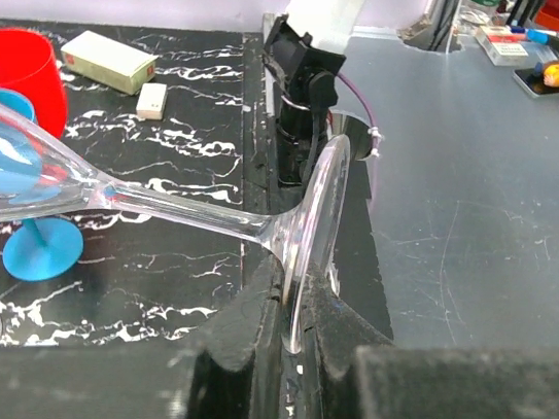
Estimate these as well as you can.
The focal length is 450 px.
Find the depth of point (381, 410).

0.03m.

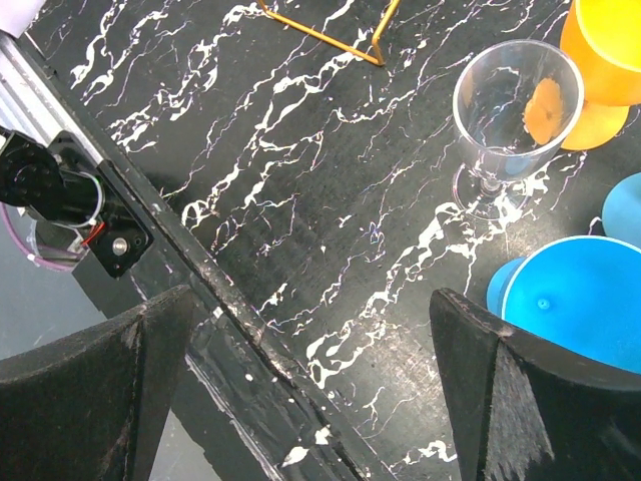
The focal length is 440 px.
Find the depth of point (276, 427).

0.44m.

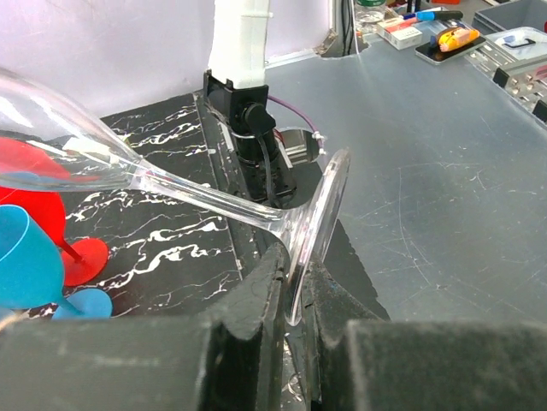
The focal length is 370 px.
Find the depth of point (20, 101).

0.16m.

